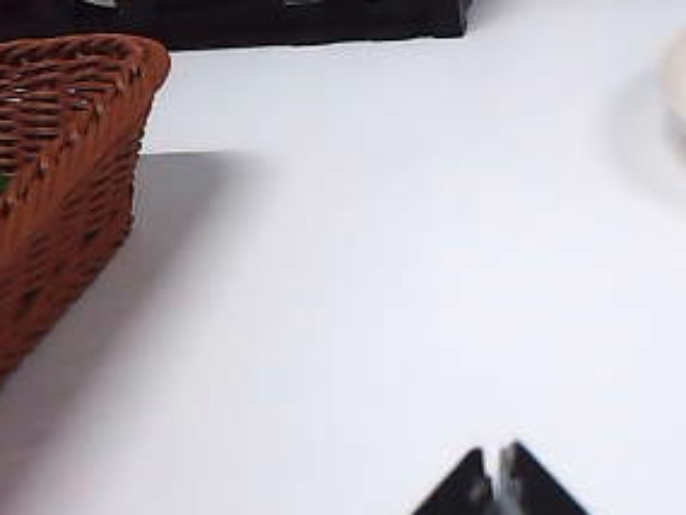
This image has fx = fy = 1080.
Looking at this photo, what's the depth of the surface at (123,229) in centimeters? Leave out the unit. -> 43.4
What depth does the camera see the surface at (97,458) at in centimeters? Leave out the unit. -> 33.1
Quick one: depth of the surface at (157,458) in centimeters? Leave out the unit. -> 32.5
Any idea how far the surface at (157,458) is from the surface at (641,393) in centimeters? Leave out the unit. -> 14.1
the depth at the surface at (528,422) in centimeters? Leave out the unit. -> 30.4
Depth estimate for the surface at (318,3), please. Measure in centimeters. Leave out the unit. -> 58.8
